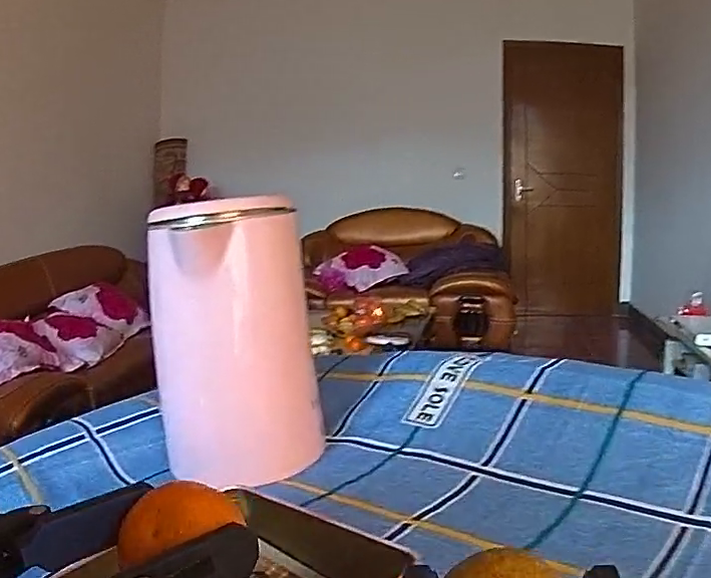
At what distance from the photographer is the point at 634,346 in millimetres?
3587

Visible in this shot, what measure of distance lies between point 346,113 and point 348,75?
29.1 cm

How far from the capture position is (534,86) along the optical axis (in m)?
4.217

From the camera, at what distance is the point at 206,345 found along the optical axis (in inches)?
17.77

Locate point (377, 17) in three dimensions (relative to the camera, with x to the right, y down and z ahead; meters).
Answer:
(0.059, -2.014, 4.267)

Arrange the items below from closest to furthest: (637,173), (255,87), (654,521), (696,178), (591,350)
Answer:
1. (654,521)
2. (696,178)
3. (591,350)
4. (637,173)
5. (255,87)

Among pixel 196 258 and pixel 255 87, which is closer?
pixel 196 258

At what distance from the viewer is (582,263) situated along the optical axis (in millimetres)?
4360

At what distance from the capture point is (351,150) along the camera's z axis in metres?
4.414

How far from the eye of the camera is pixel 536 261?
4397mm

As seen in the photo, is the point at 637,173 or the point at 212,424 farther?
the point at 637,173

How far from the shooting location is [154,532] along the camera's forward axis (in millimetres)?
181

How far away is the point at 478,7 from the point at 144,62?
8.142 ft

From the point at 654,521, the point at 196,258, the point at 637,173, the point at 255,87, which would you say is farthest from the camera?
the point at 255,87

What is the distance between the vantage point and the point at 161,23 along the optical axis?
451.3 centimetres

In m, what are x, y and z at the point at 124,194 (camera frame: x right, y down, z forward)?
(-1.670, -0.732, 4.199)

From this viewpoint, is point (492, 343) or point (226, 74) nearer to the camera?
point (492, 343)

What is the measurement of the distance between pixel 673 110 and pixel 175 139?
137.92 inches

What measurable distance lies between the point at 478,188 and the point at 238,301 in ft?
13.365

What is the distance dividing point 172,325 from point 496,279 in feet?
10.449

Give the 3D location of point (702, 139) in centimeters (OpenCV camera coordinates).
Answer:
(174.2, -87.0, 282.0)

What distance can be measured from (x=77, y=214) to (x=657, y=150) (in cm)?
372.4

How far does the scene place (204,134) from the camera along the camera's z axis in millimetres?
4573
